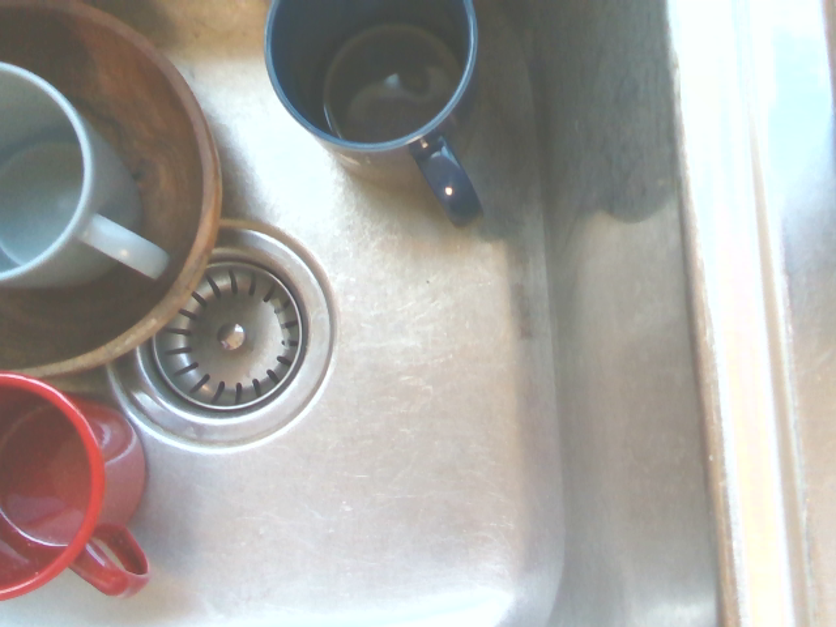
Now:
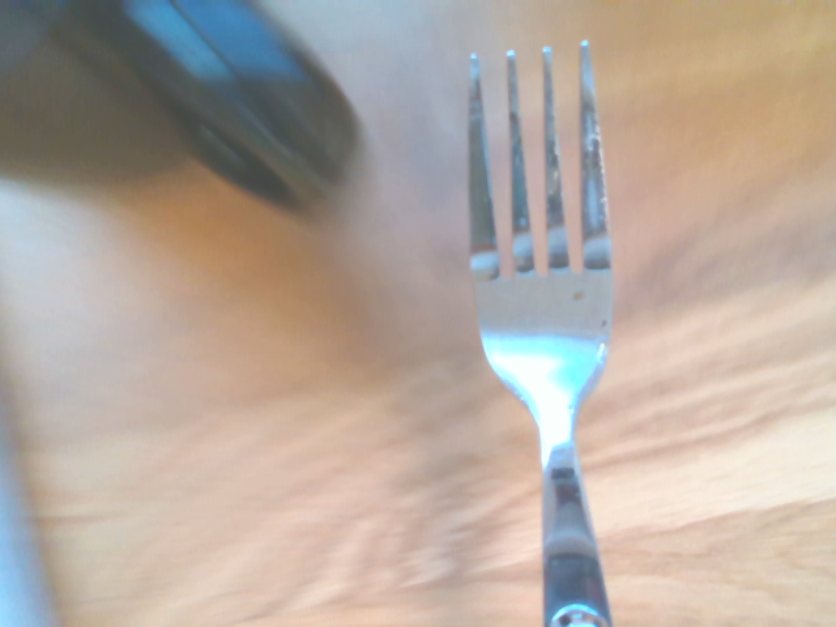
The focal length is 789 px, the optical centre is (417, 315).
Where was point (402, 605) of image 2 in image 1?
out of view
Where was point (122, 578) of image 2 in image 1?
out of view
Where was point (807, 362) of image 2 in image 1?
out of view
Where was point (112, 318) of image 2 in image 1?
out of view
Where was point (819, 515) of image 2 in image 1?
out of view
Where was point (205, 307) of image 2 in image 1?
out of view
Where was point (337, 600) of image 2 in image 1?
out of view
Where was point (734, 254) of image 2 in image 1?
out of view
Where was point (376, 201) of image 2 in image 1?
out of view
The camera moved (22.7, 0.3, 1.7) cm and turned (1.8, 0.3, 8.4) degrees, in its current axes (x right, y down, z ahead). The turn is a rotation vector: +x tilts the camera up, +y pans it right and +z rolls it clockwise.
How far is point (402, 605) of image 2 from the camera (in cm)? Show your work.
In image 1: out of view, so can't triangulate
Depth ~ 20.6 cm
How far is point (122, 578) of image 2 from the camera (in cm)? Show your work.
In image 1: out of view, so can't triangulate
Depth ~ 21.7 cm
